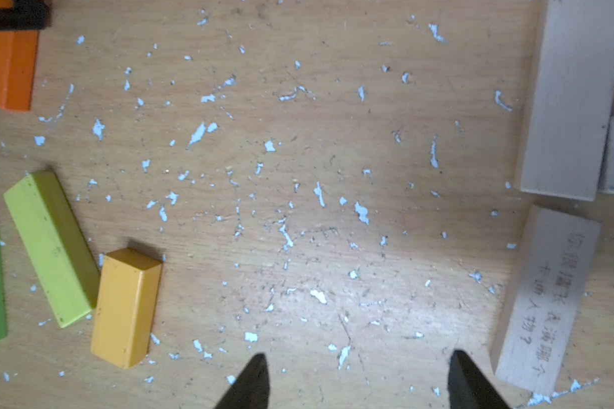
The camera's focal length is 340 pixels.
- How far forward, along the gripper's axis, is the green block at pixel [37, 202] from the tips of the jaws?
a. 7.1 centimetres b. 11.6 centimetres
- b
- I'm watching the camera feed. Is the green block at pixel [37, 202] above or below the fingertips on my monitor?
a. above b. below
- a
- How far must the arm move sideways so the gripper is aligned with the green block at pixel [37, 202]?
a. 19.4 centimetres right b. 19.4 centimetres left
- b
